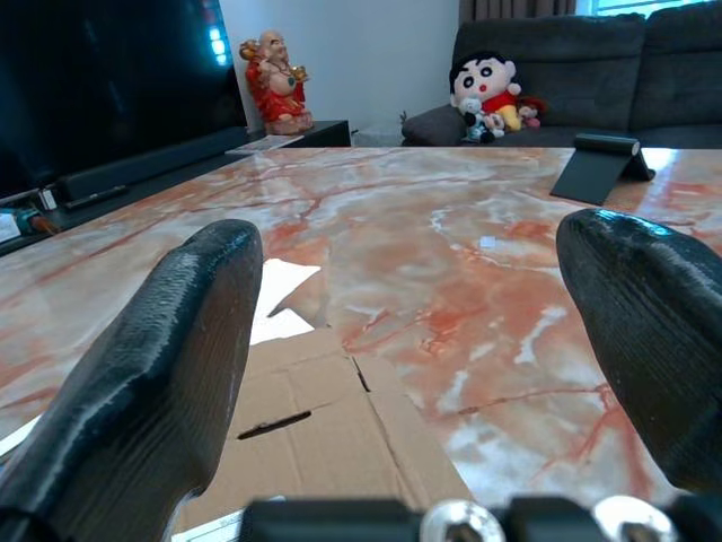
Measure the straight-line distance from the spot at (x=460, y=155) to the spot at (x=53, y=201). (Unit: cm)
122.0 centimeters
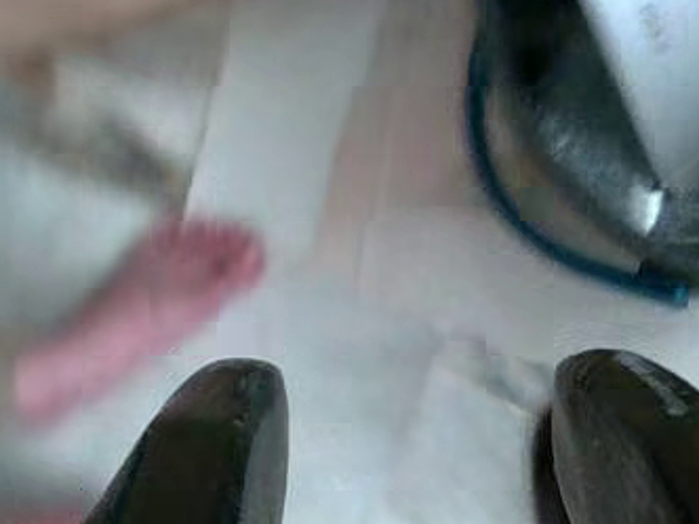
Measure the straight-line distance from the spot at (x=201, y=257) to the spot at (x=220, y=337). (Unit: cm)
6.6 centimeters
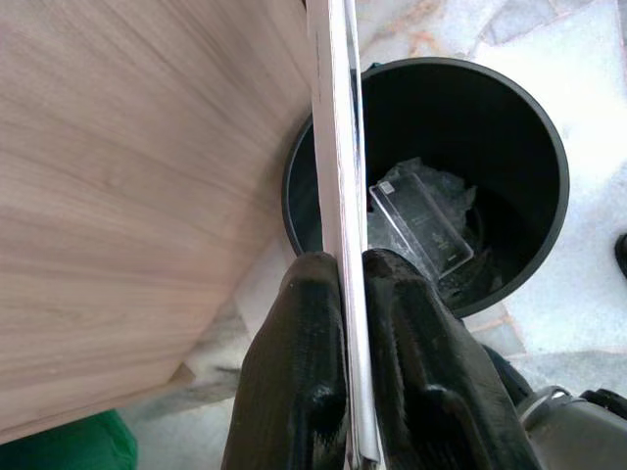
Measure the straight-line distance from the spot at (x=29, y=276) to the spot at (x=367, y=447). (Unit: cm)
35.8 centimeters
